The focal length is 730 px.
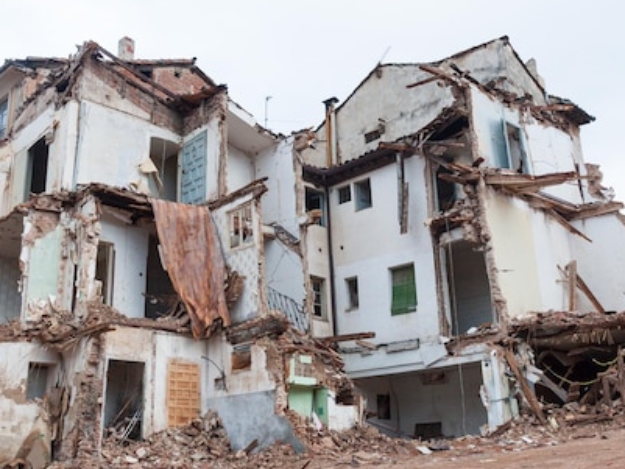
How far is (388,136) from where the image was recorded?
25235 millimetres

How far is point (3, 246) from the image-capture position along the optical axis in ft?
67.6

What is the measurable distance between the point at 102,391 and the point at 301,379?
14.4 ft

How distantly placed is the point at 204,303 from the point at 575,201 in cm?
1377

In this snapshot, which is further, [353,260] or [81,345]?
[353,260]

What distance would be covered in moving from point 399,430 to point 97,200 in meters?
11.5

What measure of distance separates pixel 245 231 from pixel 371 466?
297 inches

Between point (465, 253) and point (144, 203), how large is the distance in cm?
1003

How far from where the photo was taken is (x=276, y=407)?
15569 millimetres

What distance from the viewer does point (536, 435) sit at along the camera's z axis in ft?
51.8

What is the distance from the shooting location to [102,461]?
14405 mm

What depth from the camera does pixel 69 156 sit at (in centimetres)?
1928

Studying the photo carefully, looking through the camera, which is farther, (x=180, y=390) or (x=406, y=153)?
(x=406, y=153)

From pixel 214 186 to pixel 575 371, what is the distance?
11004mm

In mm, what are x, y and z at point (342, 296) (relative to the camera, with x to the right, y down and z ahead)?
(939, 1982, 23280)

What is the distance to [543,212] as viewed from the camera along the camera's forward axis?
73.3 feet

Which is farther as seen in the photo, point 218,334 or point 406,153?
point 406,153

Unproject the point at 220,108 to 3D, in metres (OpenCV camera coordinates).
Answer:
(-2.70, -3.71, 21.33)

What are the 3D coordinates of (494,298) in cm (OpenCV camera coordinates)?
(477, 167, 1925)

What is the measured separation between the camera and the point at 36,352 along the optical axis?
16372mm

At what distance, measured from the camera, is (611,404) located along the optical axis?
1664 centimetres
